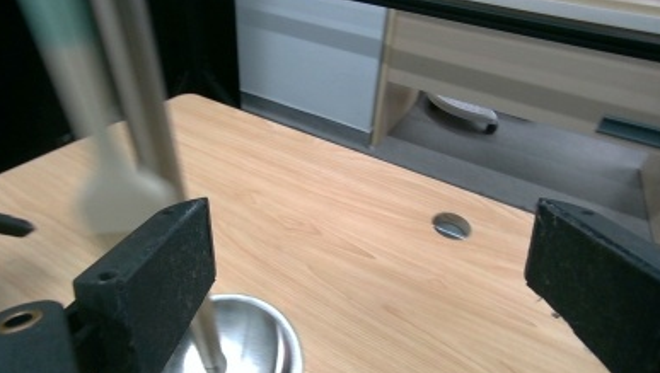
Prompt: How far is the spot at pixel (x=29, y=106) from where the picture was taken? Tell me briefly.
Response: Around 1.36 meters.

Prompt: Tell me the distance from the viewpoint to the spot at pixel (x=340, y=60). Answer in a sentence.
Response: It's about 1.56 meters away.

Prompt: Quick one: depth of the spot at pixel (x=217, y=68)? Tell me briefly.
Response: Approximately 1.59 meters.

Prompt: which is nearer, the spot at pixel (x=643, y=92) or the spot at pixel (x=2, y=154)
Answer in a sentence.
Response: That would be the spot at pixel (x=643, y=92).

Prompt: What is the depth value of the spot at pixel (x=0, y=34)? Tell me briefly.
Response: Estimated at 1.21 meters.

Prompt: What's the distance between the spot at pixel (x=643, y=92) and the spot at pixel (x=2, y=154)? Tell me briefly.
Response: Somewhere around 2.16 meters.

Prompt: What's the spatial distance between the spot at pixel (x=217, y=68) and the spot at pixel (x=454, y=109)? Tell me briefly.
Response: About 1.14 meters, straight-line.

